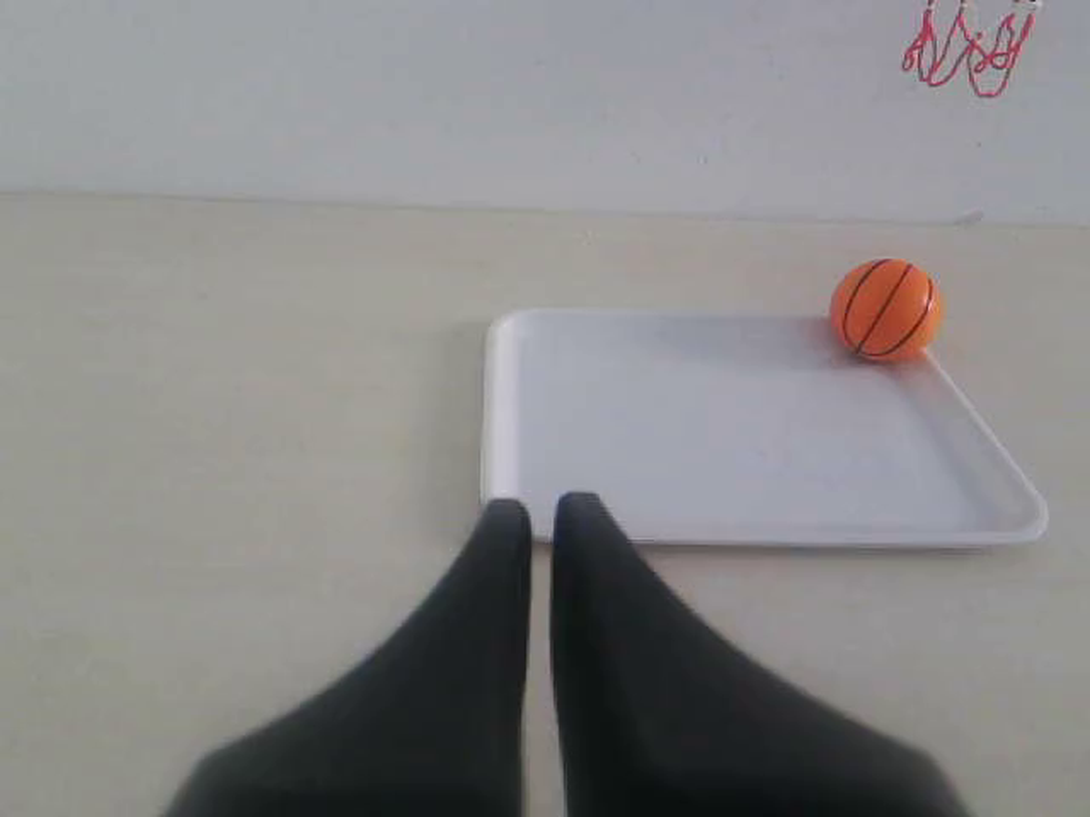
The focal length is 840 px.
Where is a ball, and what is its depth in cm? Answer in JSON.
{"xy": [886, 307], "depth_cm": 47.4}
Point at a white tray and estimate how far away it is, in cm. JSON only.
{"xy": [750, 494], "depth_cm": 40.4}
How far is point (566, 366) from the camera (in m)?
0.487
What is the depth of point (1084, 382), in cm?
49.8
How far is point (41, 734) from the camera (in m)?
0.286
